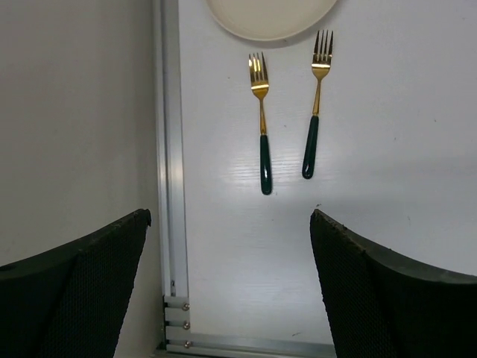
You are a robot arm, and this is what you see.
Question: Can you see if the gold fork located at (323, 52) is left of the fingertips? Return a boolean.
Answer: False

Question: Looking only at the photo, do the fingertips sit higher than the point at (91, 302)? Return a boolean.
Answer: True

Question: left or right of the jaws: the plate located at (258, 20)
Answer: right

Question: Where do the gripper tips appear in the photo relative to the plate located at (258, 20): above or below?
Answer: Below

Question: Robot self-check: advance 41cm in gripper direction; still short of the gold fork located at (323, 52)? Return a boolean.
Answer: False

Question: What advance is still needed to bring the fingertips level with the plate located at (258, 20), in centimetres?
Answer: 34.4

